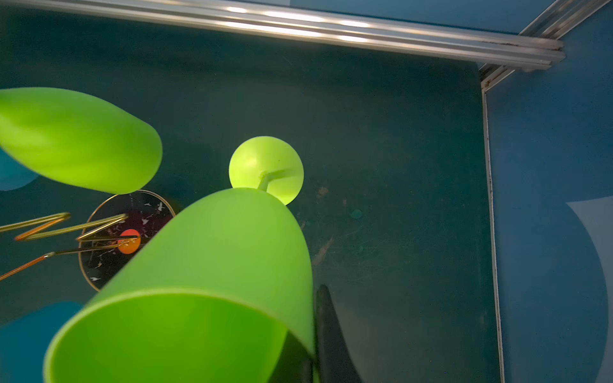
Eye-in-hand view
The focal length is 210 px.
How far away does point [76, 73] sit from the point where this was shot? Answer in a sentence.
The camera is separated from point [76, 73] by 41.0 cm.
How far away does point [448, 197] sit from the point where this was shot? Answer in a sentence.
The camera is separated from point [448, 197] by 38.4 cm.
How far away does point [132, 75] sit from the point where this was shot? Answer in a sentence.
The camera is separated from point [132, 75] by 41.3 cm.
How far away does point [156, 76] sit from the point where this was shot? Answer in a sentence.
The camera is separated from point [156, 76] by 41.4 cm.
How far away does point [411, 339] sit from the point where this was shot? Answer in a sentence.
The camera is separated from point [411, 339] by 34.0 cm.
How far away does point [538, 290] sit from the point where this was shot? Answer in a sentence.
The camera is separated from point [538, 290] by 34.3 cm.
